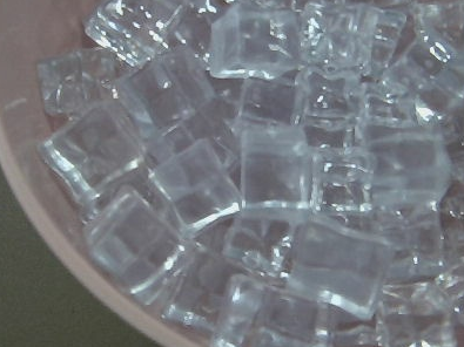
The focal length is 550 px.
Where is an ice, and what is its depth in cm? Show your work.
Location: (133, 245)
Edge pixels: (101, 213), (170, 282)
Apparent span = sqrt((170 - 101)^2 + (282 - 213)^2) = 98 px
Physical span: about 2.6 cm
Distance from the camera = focal length * physical span / apparent span = 550 * 2.6 / 98 = 14.6 cm
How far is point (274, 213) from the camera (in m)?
0.16
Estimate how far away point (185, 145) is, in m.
0.17
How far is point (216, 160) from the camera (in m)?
0.17
